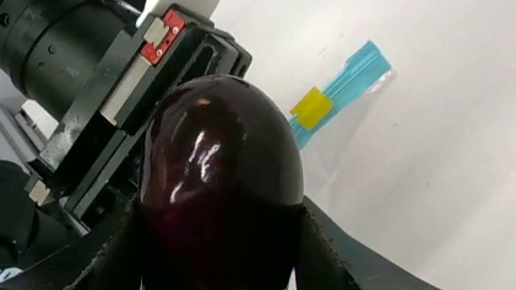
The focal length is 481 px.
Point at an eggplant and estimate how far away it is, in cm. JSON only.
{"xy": [215, 253], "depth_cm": 12.2}
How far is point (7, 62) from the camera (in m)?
0.22
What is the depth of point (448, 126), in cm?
44.4
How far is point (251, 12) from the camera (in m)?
0.61
